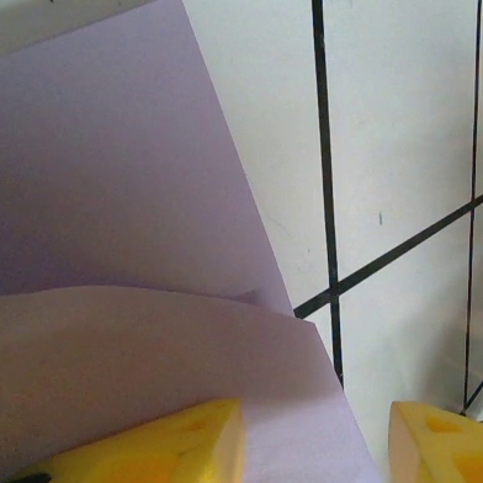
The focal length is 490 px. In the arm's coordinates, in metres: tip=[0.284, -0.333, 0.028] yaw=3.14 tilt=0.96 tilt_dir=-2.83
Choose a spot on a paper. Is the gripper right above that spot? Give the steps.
Paper: at (77, 163)
Going straight down, the gripper lands at: (254, 400)
Error right in the image ≈ -0.032 m
Error up in the image ≈ 0.050 m
Image right, in the arm's axes = (cos(yaw), sin(yaw)) = (cos(3.14), sin(3.14)) = (-1.000, 0.002)
Image up, in the arm's axes = (-sin(yaw), cos(yaw)) = (-0.002, -1.000)
Move = error right · image right + error up · image up = -0.032 · (-1.000, 0.002) + 0.050 · (-0.002, -1.000) = (0.032, -0.050) m
Target = tip + move = (0.284, -0.333) + (0.032, -0.050) = (0.316, -0.383) m
Length of the move = √(0.032² + (-0.050)²) = 0.059 m
Lined up (within 0.02 m)? 0.059 ≥ 0.02, so no
